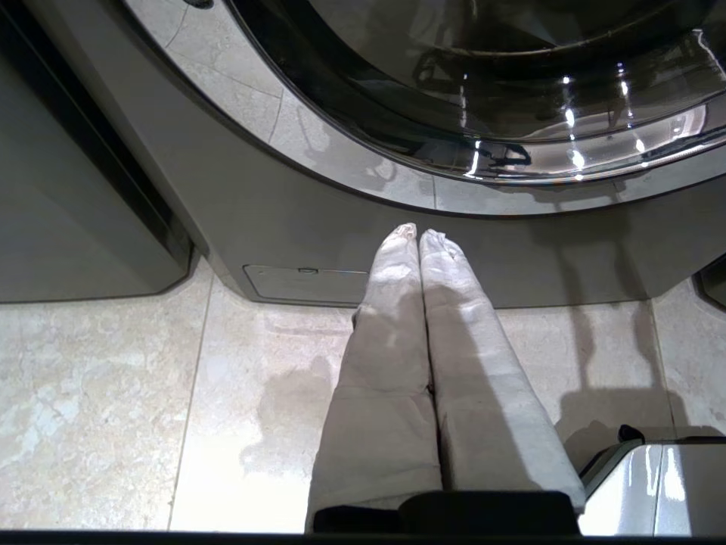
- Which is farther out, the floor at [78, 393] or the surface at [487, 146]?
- the floor at [78, 393]
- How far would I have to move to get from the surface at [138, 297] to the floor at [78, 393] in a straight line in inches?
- approximately 6.1 inches
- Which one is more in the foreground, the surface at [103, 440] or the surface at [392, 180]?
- the surface at [392, 180]
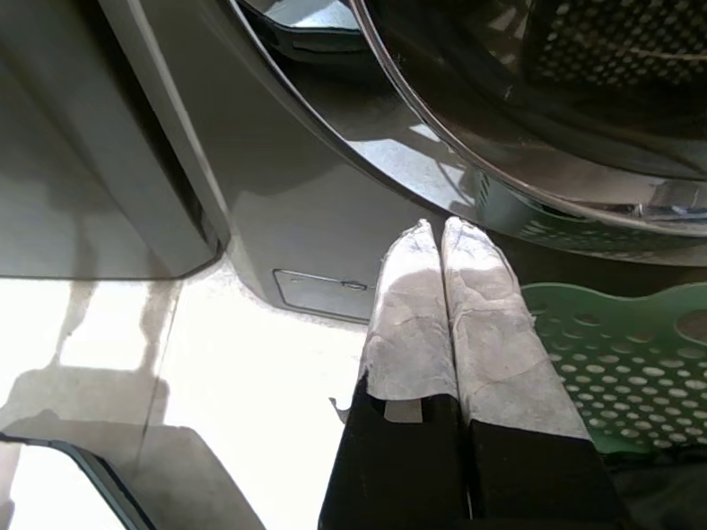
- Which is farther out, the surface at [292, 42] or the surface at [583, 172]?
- the surface at [583, 172]
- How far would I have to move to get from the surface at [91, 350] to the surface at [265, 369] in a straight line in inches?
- approximately 7.8 inches
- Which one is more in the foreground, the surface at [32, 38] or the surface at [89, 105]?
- the surface at [32, 38]
